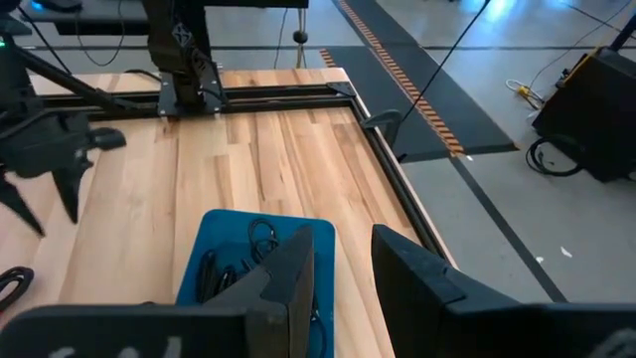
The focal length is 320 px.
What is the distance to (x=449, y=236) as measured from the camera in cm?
165.0

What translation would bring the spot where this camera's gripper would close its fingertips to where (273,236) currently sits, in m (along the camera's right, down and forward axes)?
(-0.071, 0.061, 0.361)

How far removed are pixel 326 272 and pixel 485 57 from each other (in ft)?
11.50

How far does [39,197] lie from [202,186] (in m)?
0.25

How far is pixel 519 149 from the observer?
2.22 m

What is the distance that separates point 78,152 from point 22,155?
47 mm

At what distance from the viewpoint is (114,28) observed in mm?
847

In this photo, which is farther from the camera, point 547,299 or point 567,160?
point 567,160

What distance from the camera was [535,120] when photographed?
92.77 inches

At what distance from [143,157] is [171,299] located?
0.29 metres

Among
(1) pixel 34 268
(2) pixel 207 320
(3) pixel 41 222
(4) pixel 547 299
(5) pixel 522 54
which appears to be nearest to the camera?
(2) pixel 207 320

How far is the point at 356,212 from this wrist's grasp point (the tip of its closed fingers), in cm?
46.7

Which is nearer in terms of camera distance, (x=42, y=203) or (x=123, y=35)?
(x=42, y=203)

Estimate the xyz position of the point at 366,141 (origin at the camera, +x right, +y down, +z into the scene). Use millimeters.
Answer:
(112, -86, 707)

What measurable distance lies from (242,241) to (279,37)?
2.84 metres

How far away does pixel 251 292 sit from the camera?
61 mm

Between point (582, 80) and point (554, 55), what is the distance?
5.943 feet

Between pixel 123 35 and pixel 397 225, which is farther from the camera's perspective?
pixel 123 35

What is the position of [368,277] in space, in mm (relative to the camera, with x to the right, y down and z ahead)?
(81, 147, 489)

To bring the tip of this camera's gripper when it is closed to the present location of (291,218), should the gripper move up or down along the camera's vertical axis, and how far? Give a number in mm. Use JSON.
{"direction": "down", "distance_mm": 36}

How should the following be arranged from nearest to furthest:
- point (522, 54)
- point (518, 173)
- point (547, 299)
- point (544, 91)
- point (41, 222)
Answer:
point (41, 222)
point (547, 299)
point (518, 173)
point (544, 91)
point (522, 54)

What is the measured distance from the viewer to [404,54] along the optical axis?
3.05 metres

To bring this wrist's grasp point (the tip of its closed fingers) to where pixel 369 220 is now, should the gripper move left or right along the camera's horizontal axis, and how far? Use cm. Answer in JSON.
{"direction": "right", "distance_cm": 8.4}

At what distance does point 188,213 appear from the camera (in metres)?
0.53

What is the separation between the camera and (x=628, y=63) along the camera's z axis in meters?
1.90

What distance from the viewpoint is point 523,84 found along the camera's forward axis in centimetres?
289.8

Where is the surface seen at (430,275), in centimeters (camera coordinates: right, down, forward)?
(2.5, 2.1, 7.0)
